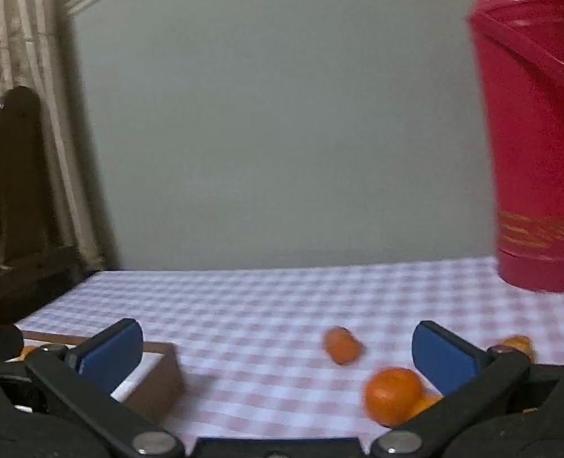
<question>Give me the depth of the point at x=289, y=332. Report lengths in m. Round it.</question>
<answer>0.41 m</answer>
<question>Let me know the depth of the point at x=250, y=255. Report lengths in m. Round it.</question>
<answer>0.67 m</answer>
<question>Estimate the camera's range to the point at x=96, y=188. Report lengths in m. Round it.</question>
<answer>0.78 m</answer>
<question>Give the depth of the point at x=14, y=378 relative to the camera. Report lengths in m. Round it.</question>
<answer>0.07 m</answer>
<question>How far does the point at x=352, y=107 lie from the point of view of this shot? Report lengths in m. Round it.</question>
<answer>0.54 m</answer>
